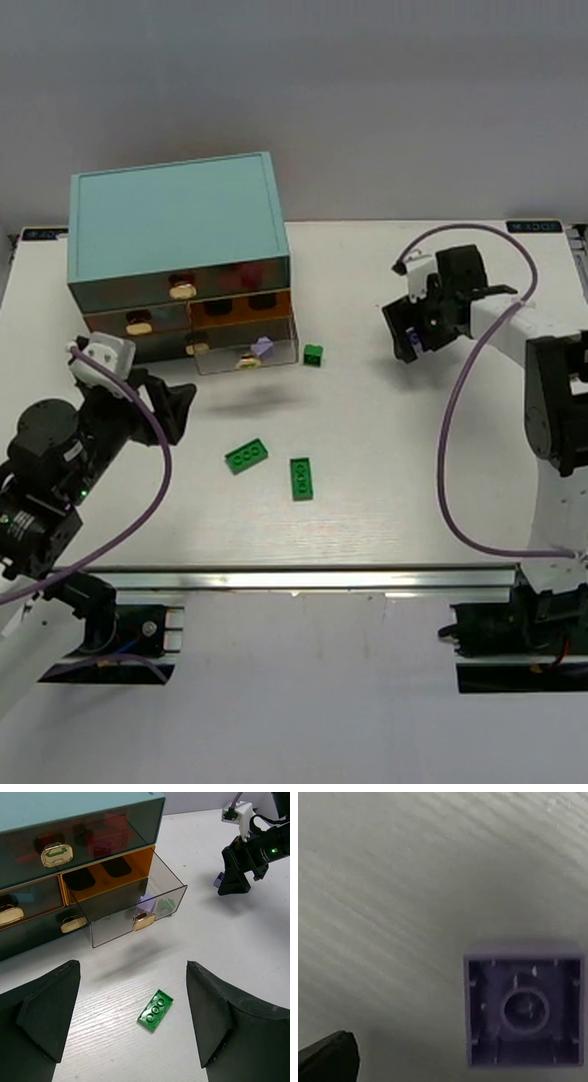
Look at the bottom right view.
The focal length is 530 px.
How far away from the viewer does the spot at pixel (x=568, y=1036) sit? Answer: 13.7cm.
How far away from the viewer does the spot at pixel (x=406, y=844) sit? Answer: 15.6cm.
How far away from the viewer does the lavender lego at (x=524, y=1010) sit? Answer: 13.8cm.
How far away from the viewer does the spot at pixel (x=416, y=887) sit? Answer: 15.7cm.
